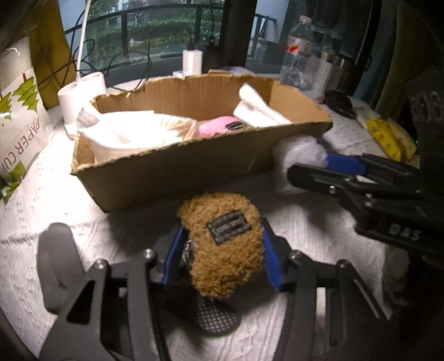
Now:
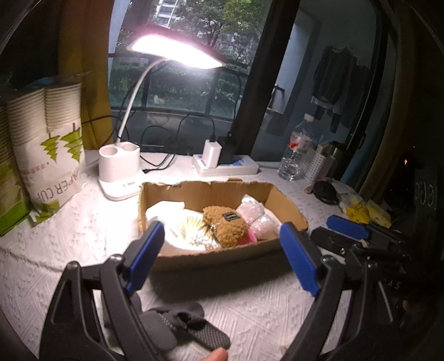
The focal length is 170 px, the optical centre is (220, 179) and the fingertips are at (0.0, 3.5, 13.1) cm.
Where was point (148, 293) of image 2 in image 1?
[107, 244]
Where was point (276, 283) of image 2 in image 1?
[300, 209]
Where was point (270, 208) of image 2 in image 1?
[277, 109]
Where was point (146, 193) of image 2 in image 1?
[103, 109]
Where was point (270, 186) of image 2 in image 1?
[270, 82]
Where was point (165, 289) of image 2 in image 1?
[129, 233]
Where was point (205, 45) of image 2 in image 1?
out of view
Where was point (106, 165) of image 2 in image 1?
[66, 103]
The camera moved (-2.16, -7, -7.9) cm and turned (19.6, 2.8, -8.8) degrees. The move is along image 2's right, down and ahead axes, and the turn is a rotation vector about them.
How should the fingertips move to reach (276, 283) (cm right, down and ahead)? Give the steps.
In image 1: (300, 209)
Lens distortion: too large to triangulate
Estimated depth ≈ 22.4 cm
Right of the camera ≈ 8.9 cm
Down from the camera ≈ 16.5 cm
From the fingertips = (right, down, depth) - fingertips = (8.9, 16.5, 22.4) - (0.0, 3.5, 13.1) = (8.9, 13.0, 9.3) cm
Between the fingers? no
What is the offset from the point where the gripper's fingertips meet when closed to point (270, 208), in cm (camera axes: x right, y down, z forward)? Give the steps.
In image 1: (277, 109)
Lens distortion: too large to triangulate
Estimated depth ≈ 35.1 cm
Right of the camera ≈ 10.8 cm
Down from the camera ≈ 6.2 cm
From the fingertips = (right, down, depth) - fingertips = (10.8, 6.2, 35.1) - (0.0, 3.5, 13.1) = (10.8, 2.7, 22.0) cm
Between the fingers? no
